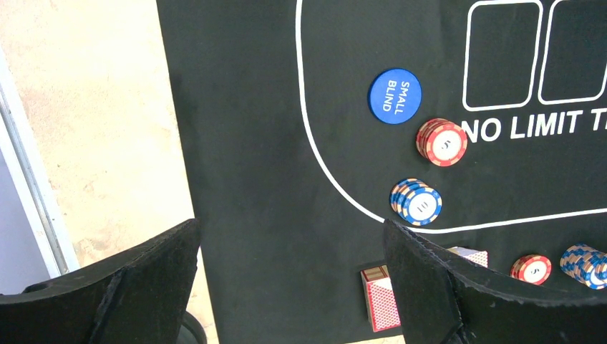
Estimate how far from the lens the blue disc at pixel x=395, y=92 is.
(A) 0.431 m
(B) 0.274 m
B
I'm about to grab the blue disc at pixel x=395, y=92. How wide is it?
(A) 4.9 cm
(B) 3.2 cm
A
